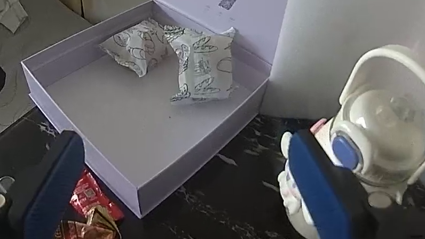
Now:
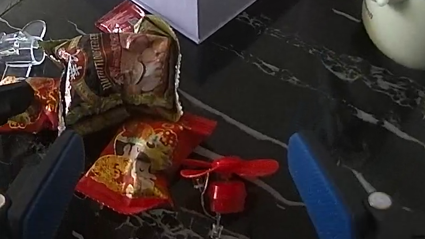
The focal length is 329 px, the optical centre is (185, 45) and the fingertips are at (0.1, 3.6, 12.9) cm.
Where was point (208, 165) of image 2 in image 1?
out of view
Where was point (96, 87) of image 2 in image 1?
out of view
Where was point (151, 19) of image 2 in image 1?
[100, 212]
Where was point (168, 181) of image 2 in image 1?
out of view
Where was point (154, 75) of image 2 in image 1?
out of view
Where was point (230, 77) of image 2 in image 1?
out of view
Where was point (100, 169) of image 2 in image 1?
out of view
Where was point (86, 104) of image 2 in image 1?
out of view
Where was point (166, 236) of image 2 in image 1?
out of view
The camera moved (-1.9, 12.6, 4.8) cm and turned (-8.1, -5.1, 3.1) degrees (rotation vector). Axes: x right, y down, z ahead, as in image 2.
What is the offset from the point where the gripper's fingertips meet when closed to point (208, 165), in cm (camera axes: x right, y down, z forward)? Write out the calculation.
In image 1: out of view, so can't triangulate
Depth: about 16.4 cm
Right of the camera: about 1.2 cm
Down from the camera: about 6.3 cm
Offset = (right, down, depth) - fingertips = (1.2, 6.3, 16.4) - (0.1, 3.6, 12.9) = (1.1, 2.7, 3.5) cm
If I closed now, would that point be between the fingertips? no
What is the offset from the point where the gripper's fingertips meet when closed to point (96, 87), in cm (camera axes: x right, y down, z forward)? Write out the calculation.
In image 1: out of view, so can't triangulate
Depth: about 18.6 cm
Right of the camera: about -5.2 cm
Down from the camera: about 2.4 cm
Offset = (right, down, depth) - fingertips = (-5.2, 2.4, 18.6) - (0.1, 3.6, 12.9) = (-5.3, -1.2, 5.7) cm
If I closed now, would that point be between the fingertips? no
